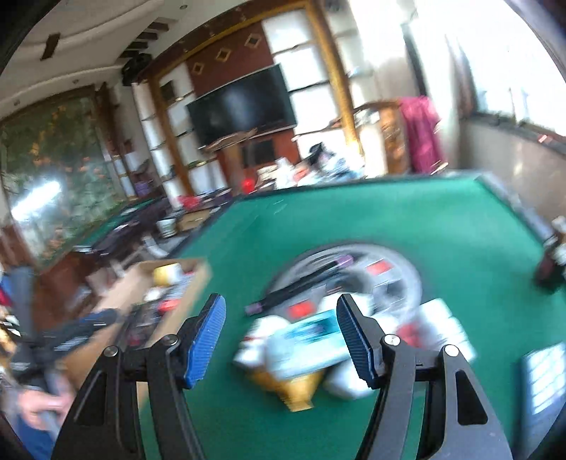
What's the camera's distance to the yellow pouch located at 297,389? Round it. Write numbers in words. Fifteen centimetres.
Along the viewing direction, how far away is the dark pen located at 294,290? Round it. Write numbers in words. Twenty-nine centimetres.
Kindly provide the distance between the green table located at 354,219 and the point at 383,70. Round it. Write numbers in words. One hundred ninety centimetres.
